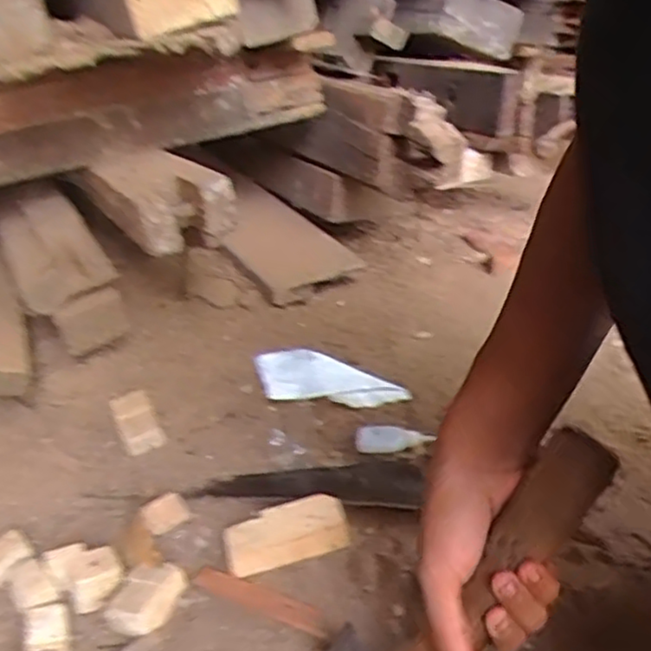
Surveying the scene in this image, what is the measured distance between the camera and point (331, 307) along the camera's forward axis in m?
0.974

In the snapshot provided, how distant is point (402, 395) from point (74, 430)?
14.63 inches

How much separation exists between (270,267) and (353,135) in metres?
0.330

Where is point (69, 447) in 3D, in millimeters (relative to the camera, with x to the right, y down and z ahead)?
(-271, 129, 732)

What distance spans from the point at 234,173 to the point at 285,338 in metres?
0.274

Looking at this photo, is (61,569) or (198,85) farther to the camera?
(198,85)

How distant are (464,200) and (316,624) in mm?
963

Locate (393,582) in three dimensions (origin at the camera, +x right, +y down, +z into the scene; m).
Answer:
(0.056, 0.212, 0.571)

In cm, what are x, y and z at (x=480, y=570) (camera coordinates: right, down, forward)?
(8.5, 13.4, 37.8)

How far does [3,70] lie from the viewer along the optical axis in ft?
2.066

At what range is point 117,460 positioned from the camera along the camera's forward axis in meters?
0.726

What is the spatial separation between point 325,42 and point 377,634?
70.0cm

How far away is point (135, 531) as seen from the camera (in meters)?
0.617

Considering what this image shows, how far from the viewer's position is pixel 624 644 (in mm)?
486

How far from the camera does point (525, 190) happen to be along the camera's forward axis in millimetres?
1418

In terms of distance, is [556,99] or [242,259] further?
[556,99]

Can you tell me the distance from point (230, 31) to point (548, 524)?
0.609 meters

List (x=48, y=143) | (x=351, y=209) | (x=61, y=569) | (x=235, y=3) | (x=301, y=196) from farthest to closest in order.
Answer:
(x=301, y=196)
(x=351, y=209)
(x=48, y=143)
(x=235, y=3)
(x=61, y=569)

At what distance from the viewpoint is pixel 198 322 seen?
92.2 cm

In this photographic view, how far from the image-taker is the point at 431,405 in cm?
81.3

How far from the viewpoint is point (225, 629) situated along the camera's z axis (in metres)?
0.549

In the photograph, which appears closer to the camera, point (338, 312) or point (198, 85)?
point (198, 85)

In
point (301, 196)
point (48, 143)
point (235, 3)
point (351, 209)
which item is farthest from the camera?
point (301, 196)
